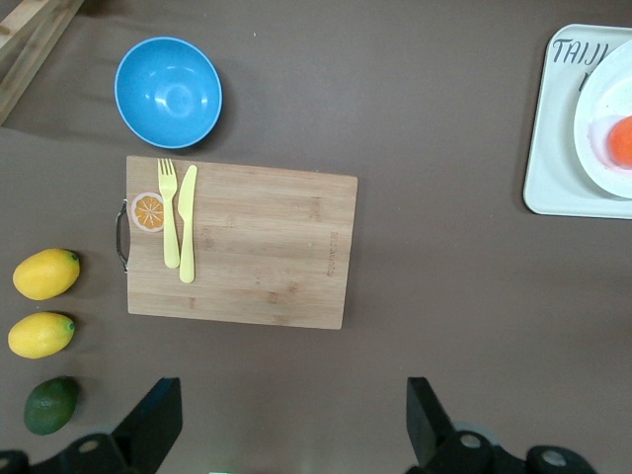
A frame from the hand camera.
Q1. What is the remaining forward travel for the fingers to reach the yellow knife at x=188, y=190?
(A) 97.0 cm
(B) 152.9 cm
(C) 61.6 cm
(D) 39.1 cm
A1. (D)

Q2. Where does the yellow knife at x=188, y=190 lie vertically with respect to the gripper's line of approach, according to the wrist camera?
(A) up 10.1 cm
(B) down 10.1 cm
A2. (A)

Q3. Is the yellow knife at x=188, y=190 further left than the gripper is?
(A) Yes
(B) No
A3. (A)

